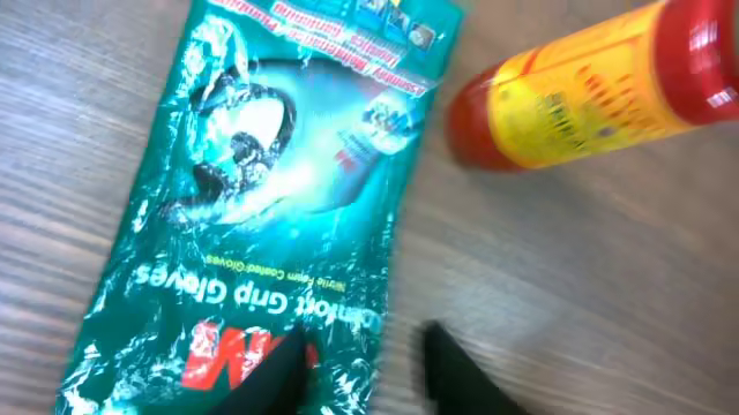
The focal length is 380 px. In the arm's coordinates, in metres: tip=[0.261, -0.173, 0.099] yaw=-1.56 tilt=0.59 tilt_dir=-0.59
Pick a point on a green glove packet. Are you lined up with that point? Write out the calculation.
Green glove packet: at (267, 197)
Going straight down, the gripper lands at: (299, 280)
Error right in the picture ≈ -0.016 m
Error up in the picture ≈ 0.040 m
Picture right, in the arm's axes = (cos(yaw), sin(yaw)) = (cos(-1.56), sin(-1.56)) = (0.011, -1.000)
Picture up, in the arm's axes = (-sin(yaw), cos(yaw)) = (1.000, 0.011)
Move = error right × picture right + error up × picture up = -0.016 × (0.011, -1.000) + 0.040 × (1.000, 0.011) = (0.040, 0.016) m
Target = tip + move = (0.261, -0.173) + (0.040, 0.016) = (0.301, -0.157) m
Length of the move = √(0.040² + 0.016²) = 0.043 m
Lined up (within 0.02 m)? 0.043 ≥ 0.02, so no
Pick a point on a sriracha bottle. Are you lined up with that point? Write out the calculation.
Sriracha bottle: at (579, 82)
Going straight down, the gripper lands at: (299, 280)
Error right in the picture ≈ 0.094 m
Error up in the picture ≈ 0.085 m
Picture right, in the arm's axes = (cos(yaw), sin(yaw)) = (cos(-1.56), sin(-1.56)) = (0.011, -1.000)
Picture up, in the arm's axes = (-sin(yaw), cos(yaw)) = (1.000, 0.011)
Move = error right × picture right + error up × picture up = 0.094 × (0.011, -1.000) + 0.085 × (1.000, 0.011) = (0.086, -0.093) m
Target = tip + move = (0.261, -0.173) + (0.086, -0.093) = (0.347, -0.266) m
Length of the move = √(0.086² + (-0.093)²) = 0.127 m
Lined up (within 0.02 m)? 0.127 ≥ 0.02, so no
